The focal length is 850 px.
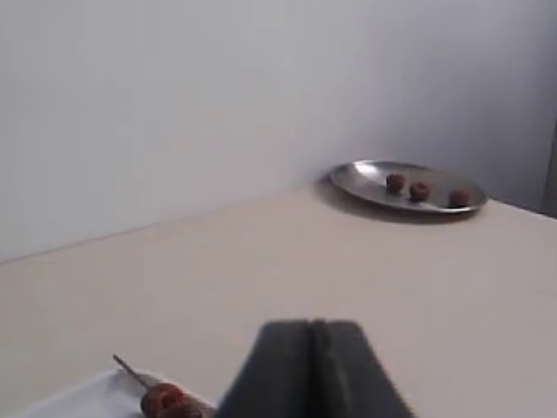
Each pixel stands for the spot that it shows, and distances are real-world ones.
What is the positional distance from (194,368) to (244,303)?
0.12 metres

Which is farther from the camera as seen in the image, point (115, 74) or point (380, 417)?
point (115, 74)

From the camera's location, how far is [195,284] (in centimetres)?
77.8

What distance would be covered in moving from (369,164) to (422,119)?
0.14 meters

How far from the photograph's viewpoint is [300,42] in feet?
3.27

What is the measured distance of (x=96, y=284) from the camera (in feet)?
2.52

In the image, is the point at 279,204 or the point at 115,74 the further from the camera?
the point at 279,204

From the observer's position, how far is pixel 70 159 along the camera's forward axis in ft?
2.68

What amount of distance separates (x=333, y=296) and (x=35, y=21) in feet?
1.17

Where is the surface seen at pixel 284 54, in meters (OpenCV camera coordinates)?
(0.007, -0.179, 0.983)

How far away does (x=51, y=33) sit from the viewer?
29.97 inches

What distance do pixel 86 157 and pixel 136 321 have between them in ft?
0.66

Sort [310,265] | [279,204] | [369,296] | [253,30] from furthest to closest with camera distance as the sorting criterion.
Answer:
[279,204], [253,30], [310,265], [369,296]

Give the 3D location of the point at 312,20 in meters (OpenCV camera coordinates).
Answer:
(0.040, -0.223, 0.998)

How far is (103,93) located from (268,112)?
234 mm

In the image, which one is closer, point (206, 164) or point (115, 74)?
point (115, 74)

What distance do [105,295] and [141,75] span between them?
22.9 cm

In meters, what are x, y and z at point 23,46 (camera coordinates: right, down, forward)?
(-0.221, -0.142, 0.746)

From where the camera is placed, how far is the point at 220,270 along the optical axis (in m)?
0.81

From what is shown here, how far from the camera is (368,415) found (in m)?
0.09

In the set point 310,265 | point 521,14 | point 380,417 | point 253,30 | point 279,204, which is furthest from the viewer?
point 521,14

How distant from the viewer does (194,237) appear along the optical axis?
2.921 feet

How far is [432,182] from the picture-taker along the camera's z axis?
1113 mm
